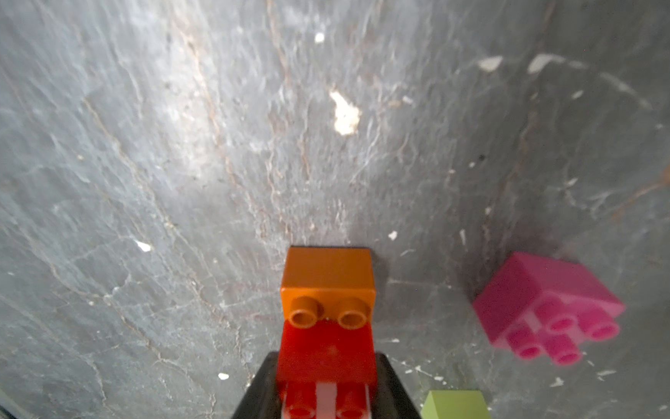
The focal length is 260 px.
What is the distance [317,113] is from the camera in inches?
2.92

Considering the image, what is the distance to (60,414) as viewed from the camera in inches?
7.33

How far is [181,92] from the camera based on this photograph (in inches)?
2.80

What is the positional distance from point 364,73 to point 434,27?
1.9cm

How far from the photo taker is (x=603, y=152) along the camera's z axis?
0.08 m

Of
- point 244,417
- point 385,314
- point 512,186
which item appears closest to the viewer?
point 244,417

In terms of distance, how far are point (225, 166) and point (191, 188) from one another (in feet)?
0.05

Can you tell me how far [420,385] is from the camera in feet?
0.52

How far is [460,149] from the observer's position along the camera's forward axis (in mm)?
79

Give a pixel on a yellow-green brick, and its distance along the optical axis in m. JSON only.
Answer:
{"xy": [458, 414], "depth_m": 0.151}

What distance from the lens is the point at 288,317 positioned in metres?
0.09

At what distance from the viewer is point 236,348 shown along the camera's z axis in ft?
0.45

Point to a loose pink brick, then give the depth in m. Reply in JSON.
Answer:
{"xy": [545, 301], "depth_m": 0.088}

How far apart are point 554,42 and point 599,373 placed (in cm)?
18.2

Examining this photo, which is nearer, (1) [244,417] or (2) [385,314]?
(1) [244,417]

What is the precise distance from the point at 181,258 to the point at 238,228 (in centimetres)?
3.0

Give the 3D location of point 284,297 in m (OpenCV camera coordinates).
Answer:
(-0.017, 0.028, 0.087)

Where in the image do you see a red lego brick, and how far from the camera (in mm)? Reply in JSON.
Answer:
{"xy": [326, 357], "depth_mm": 83}

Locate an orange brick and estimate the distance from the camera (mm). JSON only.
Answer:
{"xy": [329, 277], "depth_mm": 88}

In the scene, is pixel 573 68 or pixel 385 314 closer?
pixel 573 68

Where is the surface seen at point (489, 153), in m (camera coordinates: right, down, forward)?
(0.047, -0.016, 0.080)
